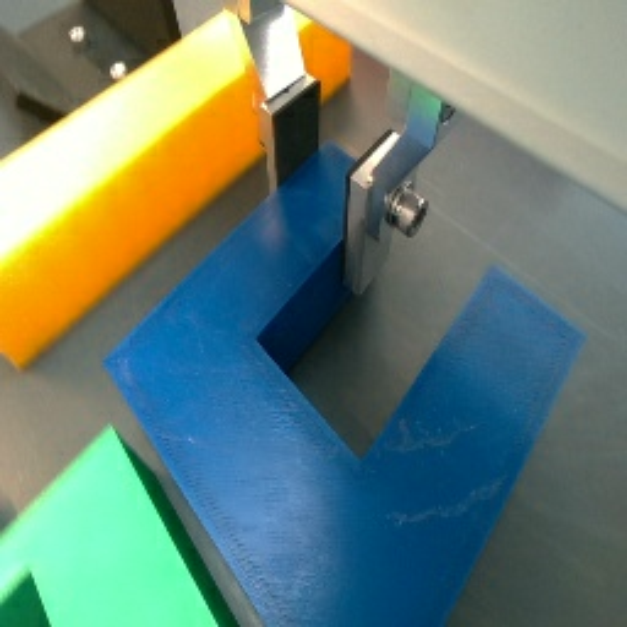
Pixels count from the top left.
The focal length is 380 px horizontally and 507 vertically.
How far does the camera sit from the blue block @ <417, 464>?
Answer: Around 9.5cm.
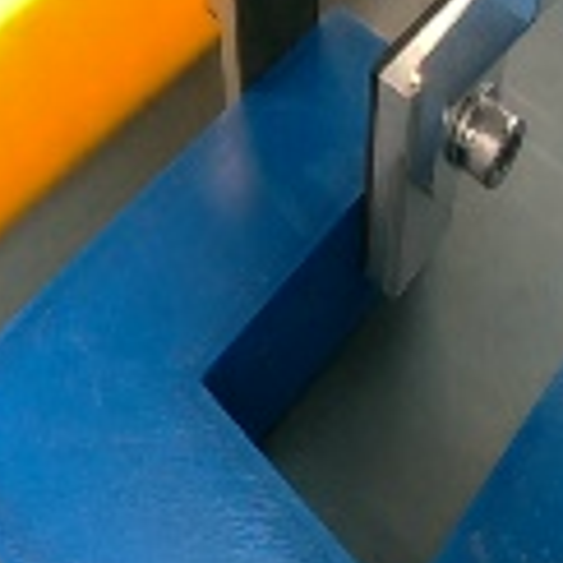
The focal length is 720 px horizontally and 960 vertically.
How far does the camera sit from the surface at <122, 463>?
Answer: Around 10.7cm.
